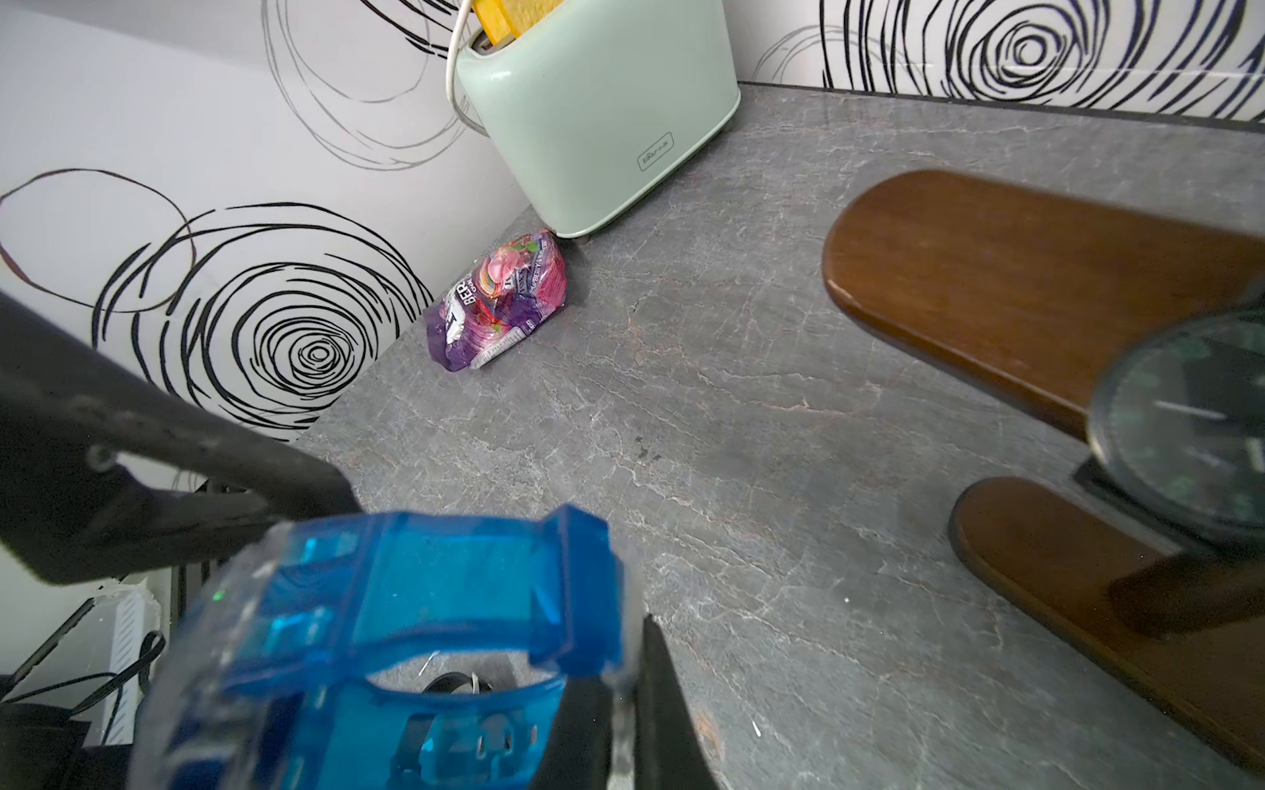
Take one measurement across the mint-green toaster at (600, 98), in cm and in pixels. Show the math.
Actual span ≈ 22.1 cm
Opposite edges: (500, 152), (726, 31)
Span in the image = √((726 − 500)² + (152 − 31)²) = 256 px
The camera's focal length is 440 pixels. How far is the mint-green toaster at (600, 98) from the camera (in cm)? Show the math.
Distance from the camera = focal length × actual span / span in the image = 440 × 22.1 / 256 = 38.0 cm
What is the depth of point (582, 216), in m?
0.420
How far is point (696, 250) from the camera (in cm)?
38.3
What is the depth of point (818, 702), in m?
0.205
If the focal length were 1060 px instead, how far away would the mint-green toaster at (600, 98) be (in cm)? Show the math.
Distance from the camera = focal length × actual span / span in the image = 1060 × 22.1 / 256 = 91.5 cm
